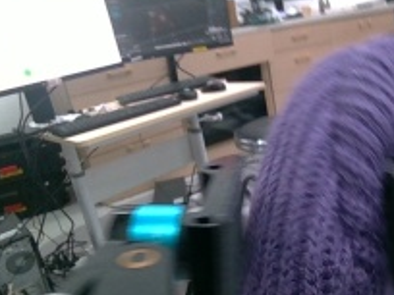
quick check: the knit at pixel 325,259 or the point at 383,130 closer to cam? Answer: the knit at pixel 325,259
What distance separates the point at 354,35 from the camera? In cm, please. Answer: 311.5 centimeters
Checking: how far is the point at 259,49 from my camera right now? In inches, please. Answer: 109.7 inches
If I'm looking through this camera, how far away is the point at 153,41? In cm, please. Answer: 184.1 centimeters
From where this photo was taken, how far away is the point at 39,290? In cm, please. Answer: 152.5 centimeters
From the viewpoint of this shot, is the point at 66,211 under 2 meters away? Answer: no
